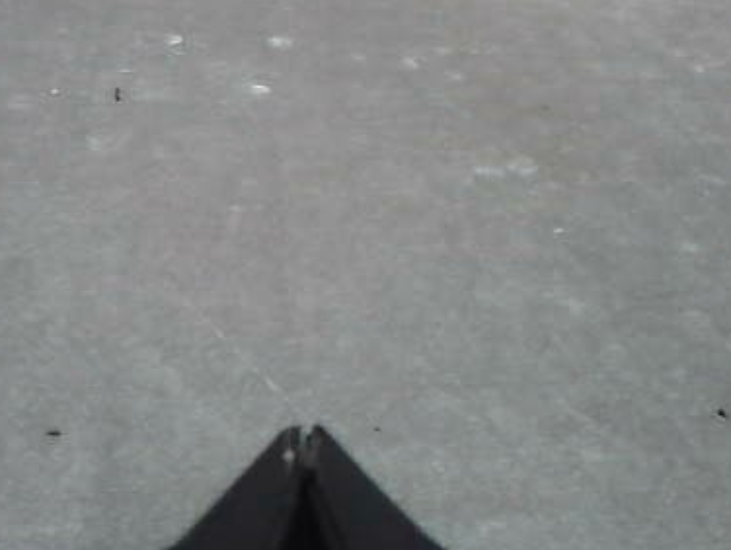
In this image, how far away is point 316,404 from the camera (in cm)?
29.0

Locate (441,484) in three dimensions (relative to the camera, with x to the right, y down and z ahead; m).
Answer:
(0.023, 0.063, 0.269)

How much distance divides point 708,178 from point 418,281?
0.609 ft

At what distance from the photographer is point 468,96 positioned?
0.507 m

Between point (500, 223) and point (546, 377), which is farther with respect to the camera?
point (500, 223)

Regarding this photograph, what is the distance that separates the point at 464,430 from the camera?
28.9 cm

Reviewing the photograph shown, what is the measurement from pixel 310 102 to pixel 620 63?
212 millimetres

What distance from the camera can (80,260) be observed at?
340mm

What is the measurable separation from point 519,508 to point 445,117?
26.5cm

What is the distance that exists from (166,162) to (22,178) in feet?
0.213

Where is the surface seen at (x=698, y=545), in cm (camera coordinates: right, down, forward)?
(9.5, 7.8, 26.3)

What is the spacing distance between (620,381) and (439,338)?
0.064 metres

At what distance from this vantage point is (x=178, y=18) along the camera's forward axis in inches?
22.12

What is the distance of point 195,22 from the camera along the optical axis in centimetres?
56.1

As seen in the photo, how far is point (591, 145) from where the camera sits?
0.470 metres

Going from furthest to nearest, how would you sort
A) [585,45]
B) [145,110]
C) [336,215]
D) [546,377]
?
[585,45] > [145,110] > [336,215] > [546,377]

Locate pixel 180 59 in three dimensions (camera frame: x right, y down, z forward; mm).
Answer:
(-108, -126, 509)

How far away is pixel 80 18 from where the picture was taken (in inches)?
21.50

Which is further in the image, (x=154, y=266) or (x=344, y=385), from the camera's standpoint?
(x=154, y=266)

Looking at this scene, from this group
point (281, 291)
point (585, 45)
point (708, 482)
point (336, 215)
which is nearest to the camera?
point (708, 482)

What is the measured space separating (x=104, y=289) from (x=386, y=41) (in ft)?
0.995

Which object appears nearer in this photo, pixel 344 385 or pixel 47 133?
pixel 344 385

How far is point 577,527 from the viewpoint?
0.861ft
